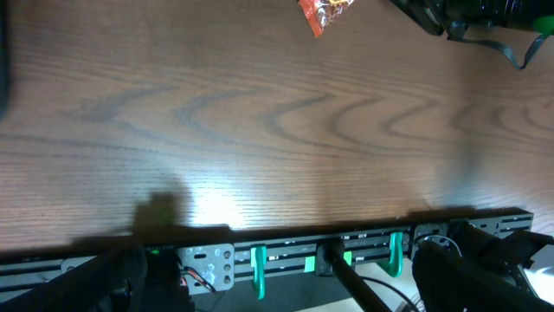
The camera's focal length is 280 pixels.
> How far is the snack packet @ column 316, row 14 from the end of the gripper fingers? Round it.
37 cm
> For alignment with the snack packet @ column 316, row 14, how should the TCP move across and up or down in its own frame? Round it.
5 cm right, 8 cm up
